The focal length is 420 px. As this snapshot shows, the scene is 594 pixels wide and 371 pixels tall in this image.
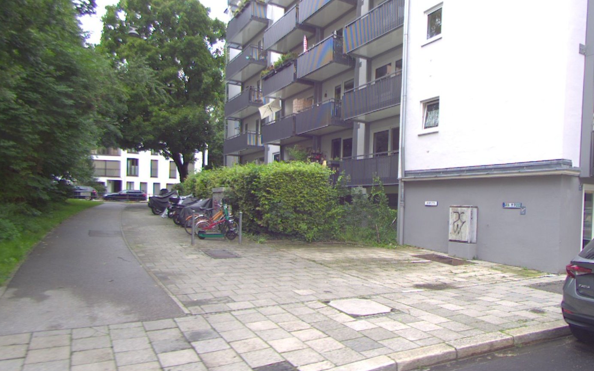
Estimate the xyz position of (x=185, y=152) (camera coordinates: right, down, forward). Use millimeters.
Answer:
(-10532, -2957, 40907)

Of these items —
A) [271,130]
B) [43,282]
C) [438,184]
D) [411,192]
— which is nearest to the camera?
[43,282]

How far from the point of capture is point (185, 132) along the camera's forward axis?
35.3m

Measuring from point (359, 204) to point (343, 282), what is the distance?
6945mm

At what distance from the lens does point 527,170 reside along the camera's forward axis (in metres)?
9.80

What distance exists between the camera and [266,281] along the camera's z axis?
7292mm

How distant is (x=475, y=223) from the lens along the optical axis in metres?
11.3

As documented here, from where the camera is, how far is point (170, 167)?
59.5 metres

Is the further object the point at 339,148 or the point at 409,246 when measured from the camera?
the point at 339,148

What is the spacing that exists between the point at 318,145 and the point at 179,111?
50.8 feet

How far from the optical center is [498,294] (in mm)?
6752

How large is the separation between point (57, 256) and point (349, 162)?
455 inches

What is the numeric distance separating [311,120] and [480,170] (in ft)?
35.2

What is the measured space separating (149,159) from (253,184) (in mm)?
48197

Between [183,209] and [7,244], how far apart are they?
7.71 metres

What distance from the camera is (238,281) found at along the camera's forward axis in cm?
733

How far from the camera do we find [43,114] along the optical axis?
12398 millimetres

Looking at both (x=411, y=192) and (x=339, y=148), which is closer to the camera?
(x=411, y=192)

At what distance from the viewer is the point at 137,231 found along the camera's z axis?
48.2 feet

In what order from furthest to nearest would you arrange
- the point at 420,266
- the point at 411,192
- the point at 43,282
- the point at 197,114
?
the point at 197,114 → the point at 411,192 → the point at 420,266 → the point at 43,282

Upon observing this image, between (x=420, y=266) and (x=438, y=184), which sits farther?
(x=438, y=184)

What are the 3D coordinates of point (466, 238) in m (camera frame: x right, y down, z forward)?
(4.62, 1.38, 11.14)

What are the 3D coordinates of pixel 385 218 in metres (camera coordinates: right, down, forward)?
(3.10, 1.10, 14.51)
